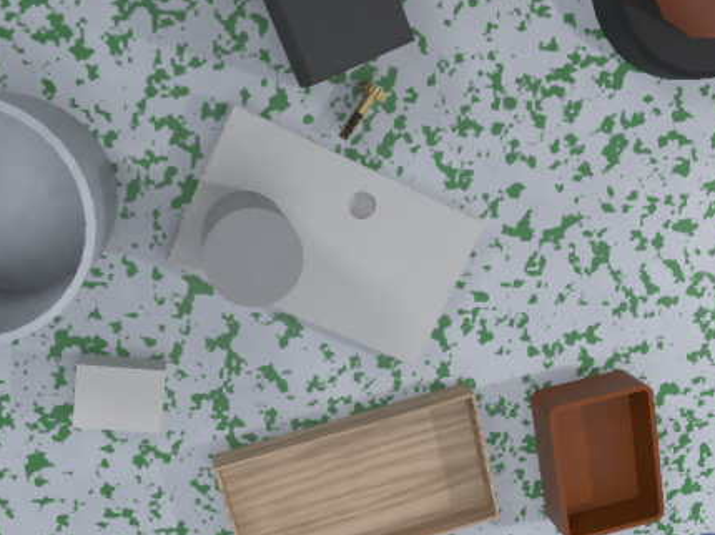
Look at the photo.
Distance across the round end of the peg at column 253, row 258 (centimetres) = 3.5
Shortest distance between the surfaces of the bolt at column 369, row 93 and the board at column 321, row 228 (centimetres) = 0.6
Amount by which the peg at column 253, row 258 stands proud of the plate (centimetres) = 5.8
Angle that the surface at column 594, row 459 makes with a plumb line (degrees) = 90
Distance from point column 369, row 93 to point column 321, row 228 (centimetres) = 5.9
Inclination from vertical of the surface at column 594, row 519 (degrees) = 0
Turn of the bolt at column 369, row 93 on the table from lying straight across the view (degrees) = 55
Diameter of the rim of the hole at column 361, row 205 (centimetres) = 1.2
